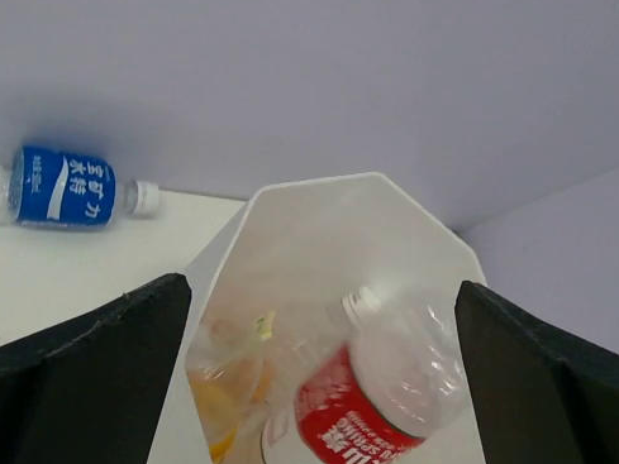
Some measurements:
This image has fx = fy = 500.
<question>Depth order question: does point (451, 261) come after point (512, 42) going away from the camera? Format: JSON</question>
<answer>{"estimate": false}</answer>
<question>How far is point (15, 44) to point (512, 42) in inches? Format: JSON</question>
<answer>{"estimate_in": 13.4}</answer>
<question>How much distance lies between point (451, 261) and point (618, 123), point to point in inches? Format: JSON</question>
<answer>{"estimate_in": 13.4}</answer>
